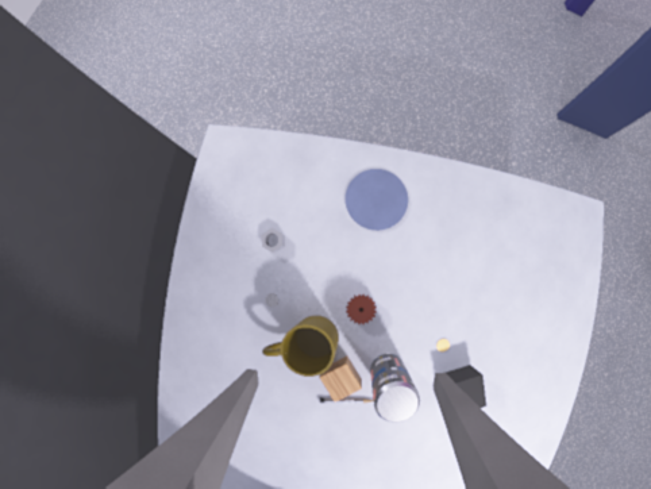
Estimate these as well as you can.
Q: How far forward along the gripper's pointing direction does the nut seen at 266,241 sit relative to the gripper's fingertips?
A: 32.5 cm
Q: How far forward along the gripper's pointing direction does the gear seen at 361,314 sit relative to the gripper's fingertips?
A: 28.1 cm
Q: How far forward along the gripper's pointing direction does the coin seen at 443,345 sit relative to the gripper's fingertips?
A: 28.1 cm
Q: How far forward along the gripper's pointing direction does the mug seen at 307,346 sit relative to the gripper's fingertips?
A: 28.6 cm
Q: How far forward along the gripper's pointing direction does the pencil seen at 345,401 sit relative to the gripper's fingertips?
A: 25.6 cm
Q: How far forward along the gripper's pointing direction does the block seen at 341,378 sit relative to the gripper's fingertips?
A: 23.6 cm
